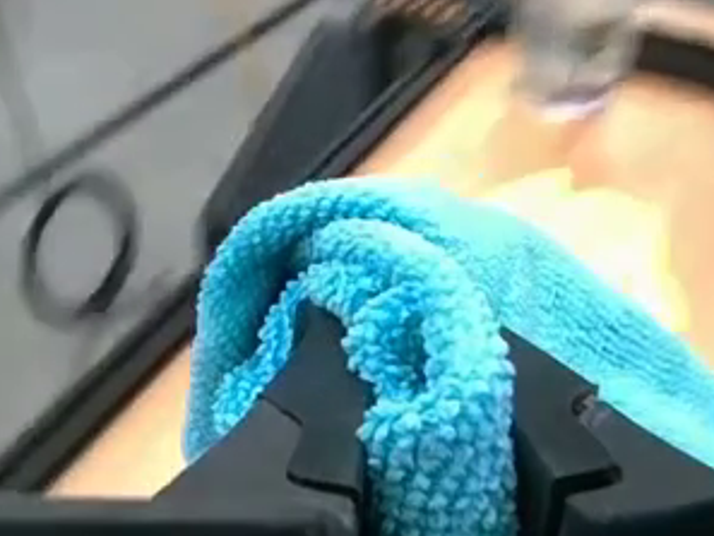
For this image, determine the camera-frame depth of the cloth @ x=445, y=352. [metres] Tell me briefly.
The depth of the cloth @ x=445, y=352 is 0.080 m.
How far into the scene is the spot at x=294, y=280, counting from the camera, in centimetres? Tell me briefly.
The depth of the spot at x=294, y=280 is 10.5 cm.
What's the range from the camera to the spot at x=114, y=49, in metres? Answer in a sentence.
Along the camera's viewing axis, the spot at x=114, y=49 is 2.482 m out.
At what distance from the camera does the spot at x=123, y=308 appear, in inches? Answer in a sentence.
The estimated depth of the spot at x=123, y=308 from the camera is 63.4 in.
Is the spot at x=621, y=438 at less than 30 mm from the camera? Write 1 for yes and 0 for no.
0
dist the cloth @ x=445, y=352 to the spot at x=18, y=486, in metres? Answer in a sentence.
The distance from the cloth @ x=445, y=352 to the spot at x=18, y=486 is 0.309 m.
